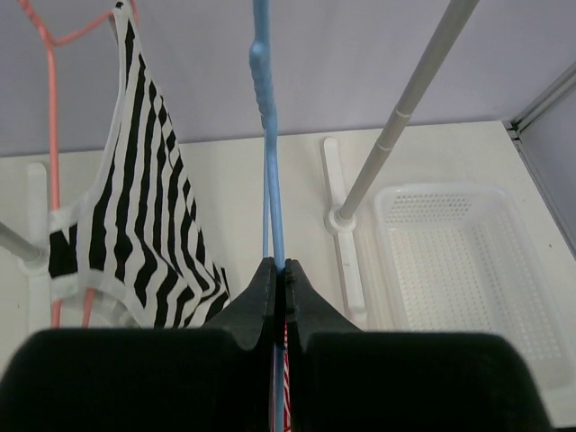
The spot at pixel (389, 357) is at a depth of 3cm.
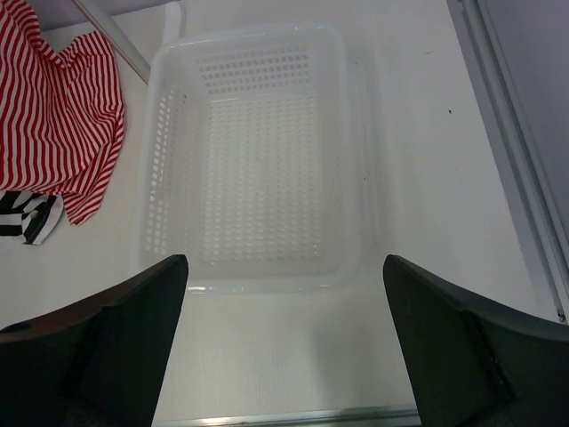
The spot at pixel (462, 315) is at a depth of 8cm.
